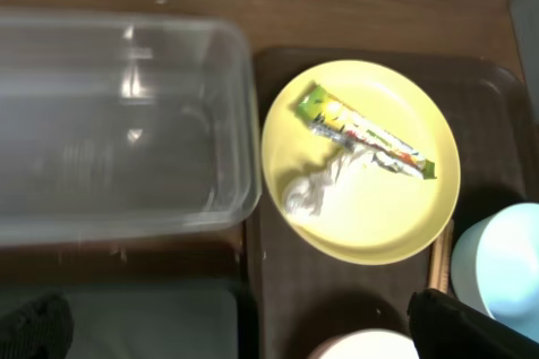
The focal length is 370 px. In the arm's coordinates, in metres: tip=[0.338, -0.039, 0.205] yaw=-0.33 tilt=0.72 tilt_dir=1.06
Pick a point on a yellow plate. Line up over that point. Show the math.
Yellow plate: at (375, 228)
Going straight down, the gripper lands at: (193, 285)
Error right in the picture: about 0.159 m
Error up in the picture: about 0.051 m
Picture right, in the arm's axes = (cos(yaw), sin(yaw)) = (cos(-0.33), sin(-0.33)) = (0.946, -0.324)
Picture up, in the arm's axes = (-sin(yaw), cos(yaw)) = (0.324, 0.946)
Move = error right * picture right + error up * picture up = 0.159 * (0.946, -0.324) + 0.051 * (0.324, 0.946) = (0.167, -0.003) m
Goal = tip + move = (0.338, -0.039) + (0.167, -0.003) = (0.505, -0.042) m
Distance to move = sqrt(0.167^2 + (-0.003)^2) = 0.167 m
Lined up before moving (within 0.02 m)? 0.167 >= 0.02, so no
